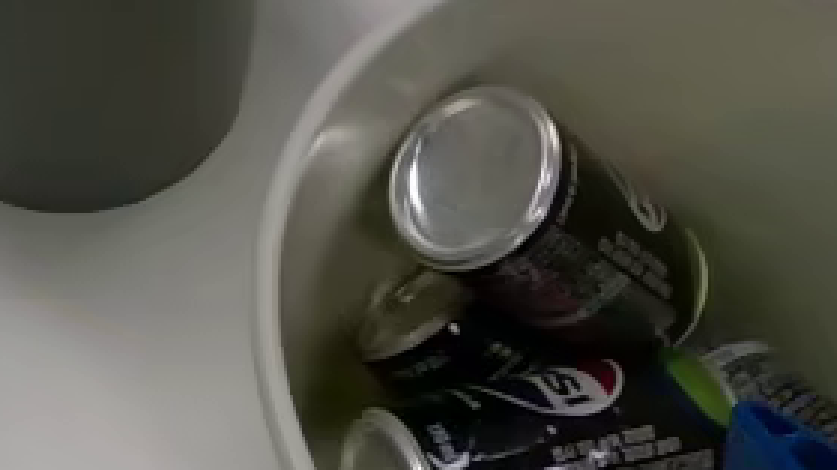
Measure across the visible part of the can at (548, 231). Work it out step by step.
Actual size ~ 5.0 cm
Endpoints: (491, 300), (605, 164)
Size in the image = sqrt((605 - 491)**2 + (300 - 164)**2) = 177 px
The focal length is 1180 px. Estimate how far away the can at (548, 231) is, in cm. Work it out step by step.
Distance from the camera = focal length * actual size / size in the image = 1180 * 5.0 / 177 = 33.3 cm
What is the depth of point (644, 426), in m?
0.313
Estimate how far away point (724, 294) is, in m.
0.390
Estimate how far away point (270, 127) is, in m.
0.554
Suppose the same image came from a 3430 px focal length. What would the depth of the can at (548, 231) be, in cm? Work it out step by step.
Distance from the camera = focal length * actual size / size in the image = 3430 * 5.0 / 177 = 96.9 cm
